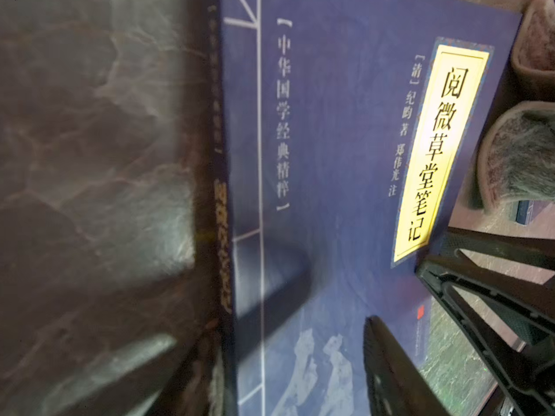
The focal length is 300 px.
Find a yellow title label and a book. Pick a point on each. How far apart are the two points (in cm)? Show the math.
Yellow title label: pixel (458, 69), depth ≈ 12.6 cm
Book: pixel (358, 66), depth ≈ 9.4 cm
Gap across the image ≈ 5.0 cm
Depth gap = 12.6 - 9.4 = 3.2 cm
Distance = √(gap across the image² + depth gap²) = √(5.0² + 3.2²) = 5.9 cm
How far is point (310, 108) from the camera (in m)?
0.088
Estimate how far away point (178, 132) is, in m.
0.077
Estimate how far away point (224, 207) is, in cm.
8.4
